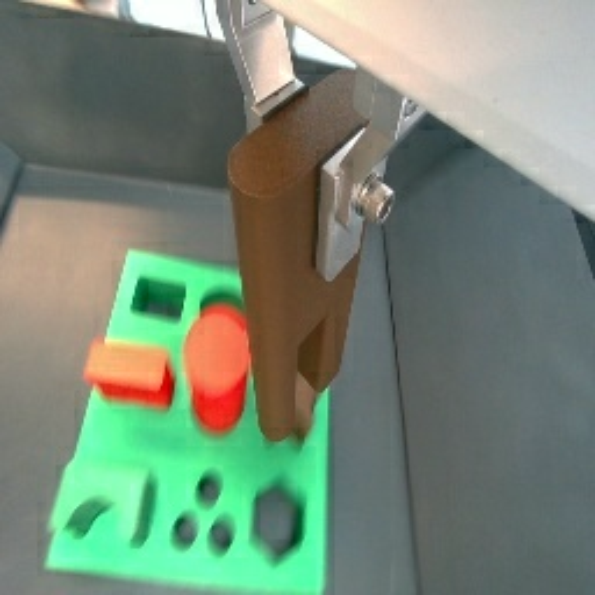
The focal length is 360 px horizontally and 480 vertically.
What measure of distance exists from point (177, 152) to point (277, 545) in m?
0.368

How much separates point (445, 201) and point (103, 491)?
44.5cm

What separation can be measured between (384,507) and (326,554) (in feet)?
0.246

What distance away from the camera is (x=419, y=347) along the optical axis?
1.441ft

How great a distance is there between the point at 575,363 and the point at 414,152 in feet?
0.855

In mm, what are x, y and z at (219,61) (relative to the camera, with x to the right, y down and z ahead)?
(-80, -200, 407)

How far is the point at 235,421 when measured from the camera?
0.339m

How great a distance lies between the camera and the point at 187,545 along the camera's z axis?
0.326m

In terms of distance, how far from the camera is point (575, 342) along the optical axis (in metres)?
0.336

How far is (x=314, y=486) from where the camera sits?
1.123 feet

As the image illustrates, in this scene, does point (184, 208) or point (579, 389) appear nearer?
point (579, 389)

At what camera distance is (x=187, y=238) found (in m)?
0.468

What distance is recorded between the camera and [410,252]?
1.596 ft

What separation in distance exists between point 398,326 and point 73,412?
38.2 centimetres

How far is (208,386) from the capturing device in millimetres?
258

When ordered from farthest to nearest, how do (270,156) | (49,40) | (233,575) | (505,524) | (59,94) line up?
(59,94) > (49,40) > (505,524) > (233,575) > (270,156)

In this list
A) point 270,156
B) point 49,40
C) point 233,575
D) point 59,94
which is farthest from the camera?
point 59,94

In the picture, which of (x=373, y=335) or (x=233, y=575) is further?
(x=373, y=335)

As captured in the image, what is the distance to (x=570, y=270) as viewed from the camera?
13.91 inches

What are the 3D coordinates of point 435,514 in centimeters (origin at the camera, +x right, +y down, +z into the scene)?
(15.1, 17.0, 37.5)

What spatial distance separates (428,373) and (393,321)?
0.238 ft

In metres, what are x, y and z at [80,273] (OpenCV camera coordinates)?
(-0.249, -0.022, 0.427)
